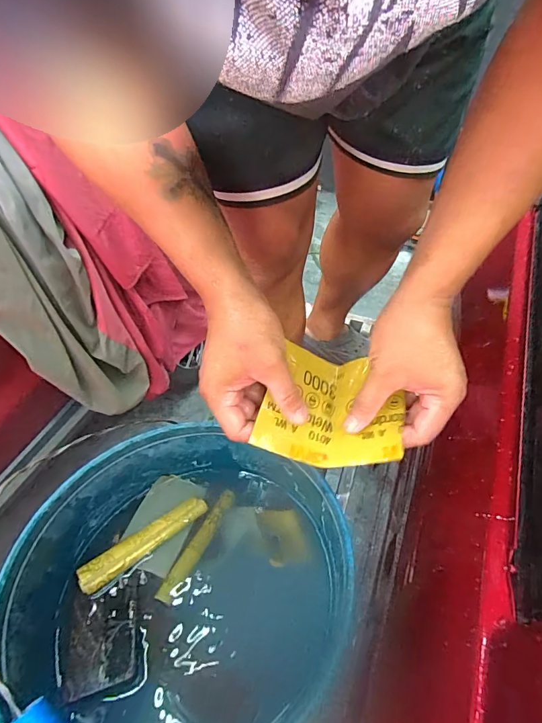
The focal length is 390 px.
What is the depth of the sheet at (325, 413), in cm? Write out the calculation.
Edge pixels: (258, 411), (406, 411)
Real size ≈ 14.1 cm
Apparent size = 406 - 258 = 148 px
Distance = focal length · real size / apparent size = 390 · 14.1 / 148 = 37.2 cm
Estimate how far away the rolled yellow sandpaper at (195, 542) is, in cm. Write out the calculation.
Edge pixels: (232, 492), (160, 602)
Real size ≈ 15.5 cm
Apparent size = √((232 - 160)² + (602 - 492)²) = 131 px
Distance = focal length · real size / apparent size = 390 · 15.5 / 131 = 46.1 cm
